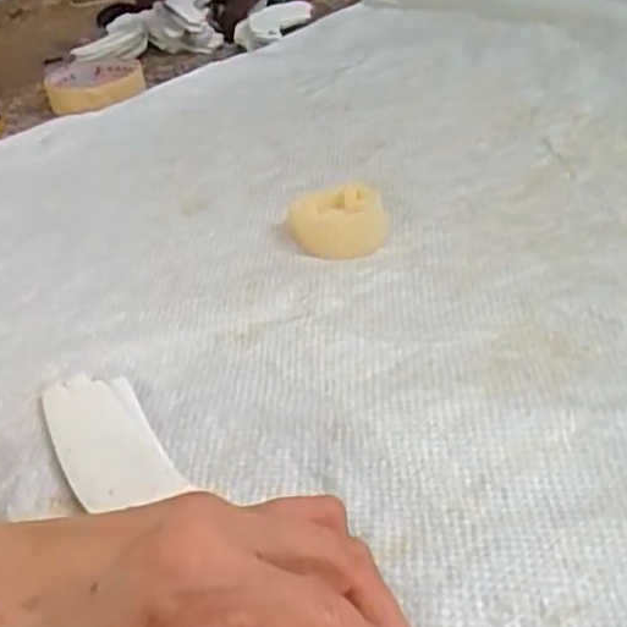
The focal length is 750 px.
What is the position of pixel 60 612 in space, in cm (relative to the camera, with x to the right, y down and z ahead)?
(-6.0, 7.1, 17.8)

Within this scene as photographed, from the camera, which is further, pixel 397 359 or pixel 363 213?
pixel 363 213

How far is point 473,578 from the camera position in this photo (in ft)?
0.801

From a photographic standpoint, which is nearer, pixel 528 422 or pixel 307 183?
pixel 528 422

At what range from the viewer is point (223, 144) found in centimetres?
55.4

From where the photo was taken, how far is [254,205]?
0.477m

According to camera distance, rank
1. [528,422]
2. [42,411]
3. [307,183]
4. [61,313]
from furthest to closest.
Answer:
1. [307,183]
2. [61,313]
3. [42,411]
4. [528,422]

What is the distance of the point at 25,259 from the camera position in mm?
450

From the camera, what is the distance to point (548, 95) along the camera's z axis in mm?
574

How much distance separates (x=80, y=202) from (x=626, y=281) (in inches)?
13.46

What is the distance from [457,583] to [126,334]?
20.7cm

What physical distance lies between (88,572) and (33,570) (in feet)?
0.049

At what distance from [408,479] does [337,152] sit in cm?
29.9

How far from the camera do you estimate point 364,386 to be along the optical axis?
328mm

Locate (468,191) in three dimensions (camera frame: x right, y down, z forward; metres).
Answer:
(0.096, -0.076, 0.468)

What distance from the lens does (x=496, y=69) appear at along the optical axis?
2.077 ft

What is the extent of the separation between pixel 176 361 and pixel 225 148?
0.239 meters

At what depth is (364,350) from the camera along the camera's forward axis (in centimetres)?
34.9

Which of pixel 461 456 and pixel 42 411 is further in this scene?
pixel 42 411

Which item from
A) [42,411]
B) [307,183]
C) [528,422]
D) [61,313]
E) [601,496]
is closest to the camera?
[601,496]

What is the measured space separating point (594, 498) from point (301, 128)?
0.391m

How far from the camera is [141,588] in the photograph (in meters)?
0.175

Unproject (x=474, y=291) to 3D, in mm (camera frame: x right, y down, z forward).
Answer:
(81, -11, 378)
